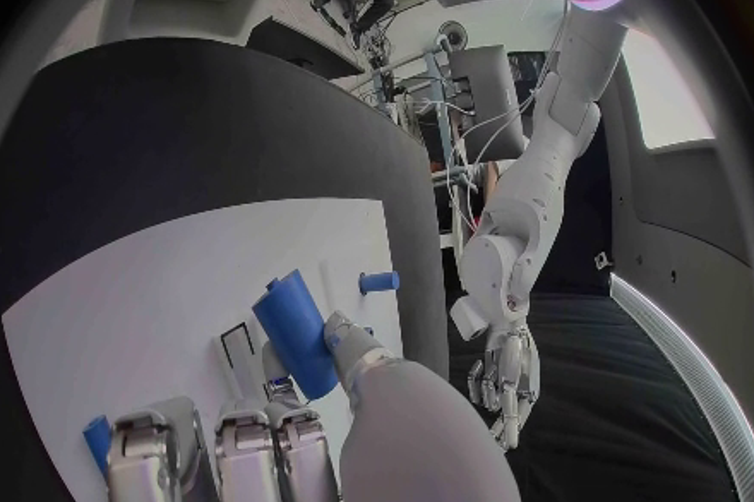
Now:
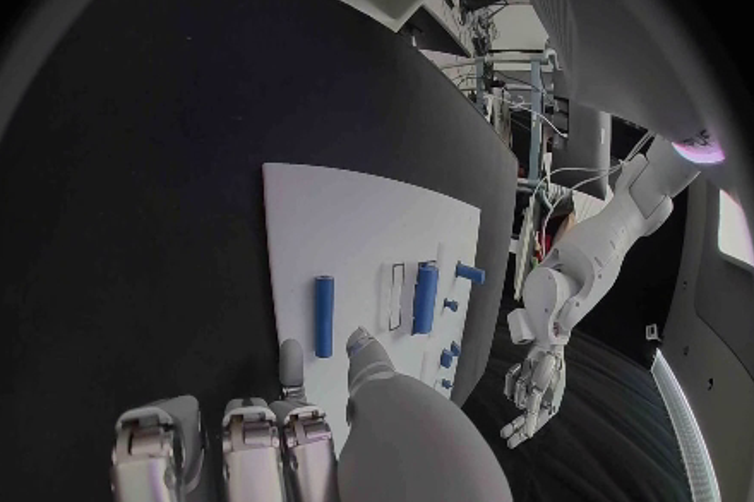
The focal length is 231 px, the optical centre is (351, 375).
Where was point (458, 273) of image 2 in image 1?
[364, 288]
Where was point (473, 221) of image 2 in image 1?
[375, 217]
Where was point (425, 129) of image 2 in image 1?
[270, 129]
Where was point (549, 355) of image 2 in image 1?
[511, 336]
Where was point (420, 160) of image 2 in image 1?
[267, 167]
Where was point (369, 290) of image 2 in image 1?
[213, 371]
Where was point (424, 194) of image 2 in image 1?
[282, 207]
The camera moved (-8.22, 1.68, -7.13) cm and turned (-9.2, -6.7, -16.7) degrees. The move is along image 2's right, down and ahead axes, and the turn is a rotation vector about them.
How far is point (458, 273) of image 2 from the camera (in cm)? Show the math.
Same point in image 1: (364, 288)
Lens distortion: too large to triangulate
Depth by eye ≈ 30.8 cm
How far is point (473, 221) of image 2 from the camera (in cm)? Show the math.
Same point in image 1: (375, 217)
Lens distortion: too large to triangulate
Depth by eye ≈ 32.8 cm
